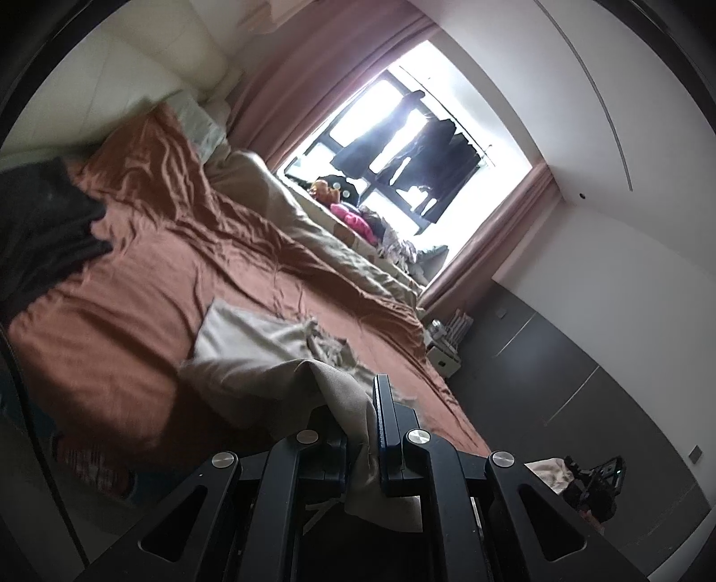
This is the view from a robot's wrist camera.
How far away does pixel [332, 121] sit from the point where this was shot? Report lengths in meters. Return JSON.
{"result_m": 2.02}
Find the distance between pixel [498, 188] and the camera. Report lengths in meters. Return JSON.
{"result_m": 2.18}
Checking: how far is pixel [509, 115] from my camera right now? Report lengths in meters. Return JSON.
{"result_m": 1.56}
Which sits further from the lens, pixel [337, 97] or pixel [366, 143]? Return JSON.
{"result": "pixel [366, 143]"}
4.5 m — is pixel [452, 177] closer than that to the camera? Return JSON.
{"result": true}
